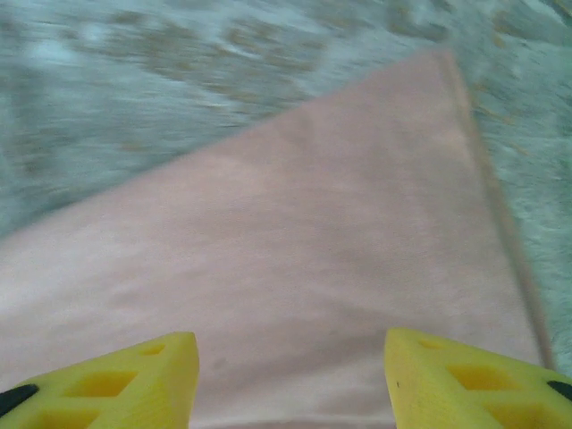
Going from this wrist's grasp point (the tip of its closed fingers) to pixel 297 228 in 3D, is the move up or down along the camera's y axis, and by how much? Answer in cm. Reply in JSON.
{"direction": "up", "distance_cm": 2.9}

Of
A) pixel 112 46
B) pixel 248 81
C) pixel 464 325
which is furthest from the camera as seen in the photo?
pixel 112 46

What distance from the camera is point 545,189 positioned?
0.130 m

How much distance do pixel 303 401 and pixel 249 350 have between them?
0.035 meters

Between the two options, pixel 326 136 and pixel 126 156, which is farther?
pixel 126 156

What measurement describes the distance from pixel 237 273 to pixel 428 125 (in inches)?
4.27

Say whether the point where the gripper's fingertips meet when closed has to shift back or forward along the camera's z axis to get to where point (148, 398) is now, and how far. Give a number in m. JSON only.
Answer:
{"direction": "back", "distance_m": 0.029}

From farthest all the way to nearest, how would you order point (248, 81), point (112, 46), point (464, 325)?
point (112, 46), point (248, 81), point (464, 325)

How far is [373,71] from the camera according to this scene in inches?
5.76

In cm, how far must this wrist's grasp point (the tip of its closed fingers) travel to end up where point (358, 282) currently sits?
6.8

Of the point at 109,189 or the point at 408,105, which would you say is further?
the point at 109,189

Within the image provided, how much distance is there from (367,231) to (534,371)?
3.47 inches

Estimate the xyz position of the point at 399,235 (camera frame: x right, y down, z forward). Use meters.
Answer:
(0.048, 0.009, 0.147)

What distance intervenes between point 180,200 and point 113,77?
7.8 centimetres

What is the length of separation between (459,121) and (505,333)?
0.284 ft

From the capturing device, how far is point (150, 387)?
6.5 centimetres

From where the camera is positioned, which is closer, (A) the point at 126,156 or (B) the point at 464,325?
(B) the point at 464,325

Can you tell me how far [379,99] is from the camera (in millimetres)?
146

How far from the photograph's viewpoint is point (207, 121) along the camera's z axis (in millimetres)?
170

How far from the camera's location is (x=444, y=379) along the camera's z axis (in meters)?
0.065

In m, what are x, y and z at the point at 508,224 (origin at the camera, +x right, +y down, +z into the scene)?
(0.086, 0.004, 0.135)

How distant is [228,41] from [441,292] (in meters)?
0.148

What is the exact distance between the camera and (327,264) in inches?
6.19

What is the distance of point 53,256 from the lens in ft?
0.676

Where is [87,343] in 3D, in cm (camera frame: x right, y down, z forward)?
(-11.7, 7.5, 20.2)

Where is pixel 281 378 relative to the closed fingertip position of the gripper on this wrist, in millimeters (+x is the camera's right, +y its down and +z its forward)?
(-4, 43, 74)

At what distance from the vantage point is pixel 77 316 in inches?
8.01
